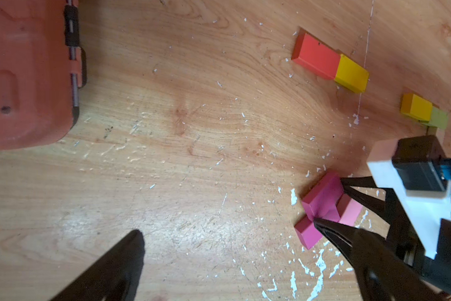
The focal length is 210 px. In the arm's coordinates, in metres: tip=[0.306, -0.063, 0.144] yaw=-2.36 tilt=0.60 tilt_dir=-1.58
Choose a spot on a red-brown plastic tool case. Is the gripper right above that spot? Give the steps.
Red-brown plastic tool case: pixel (7, 38)
Going straight down, the gripper lands at: (192, 169)
Offset right in the picture ≈ -0.101 m
Offset up in the picture ≈ 0.089 m
Picture right, in the arm's axes = (cos(yaw), sin(yaw)) = (cos(-2.36), sin(-2.36)) = (-0.710, -0.704)
Picture up, in the arm's axes = (-sin(yaw), cos(yaw)) = (0.704, -0.710)
Move = offset right × picture right + offset up × picture up = -0.101 × (-0.710, -0.704) + 0.089 × (0.704, -0.710) = (0.134, 0.008) m
New position = tip + move = (0.306, -0.063) + (0.134, 0.008) = (0.440, -0.055) m
Length of the move = √(0.134² + 0.008²) = 0.134 m
Lined up (within 0.02 m)? 0.134 ≥ 0.02, so no
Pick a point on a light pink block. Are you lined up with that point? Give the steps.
Light pink block: pixel (349, 209)
Going straight down, the gripper lands at: (192, 169)
Offset right in the picture ≈ 0.203 m
Offset up in the picture ≈ -0.072 m
Picture right, in the arm's axes = (cos(yaw), sin(yaw)) = (cos(-2.36), sin(-2.36)) = (-0.710, -0.704)
Picture up, in the arm's axes = (-sin(yaw), cos(yaw)) = (0.704, -0.710)
Move = offset right × picture right + offset up × picture up = 0.203 × (-0.710, -0.704) + (-0.072) × (0.704, -0.710) = (-0.195, -0.092) m
New position = tip + move = (0.306, -0.063) + (-0.195, -0.092) = (0.111, -0.155) m
Length of the move = √((-0.195)² + (-0.092)²) = 0.216 m
Lined up (within 0.02 m)? 0.216 ≥ 0.02, so no
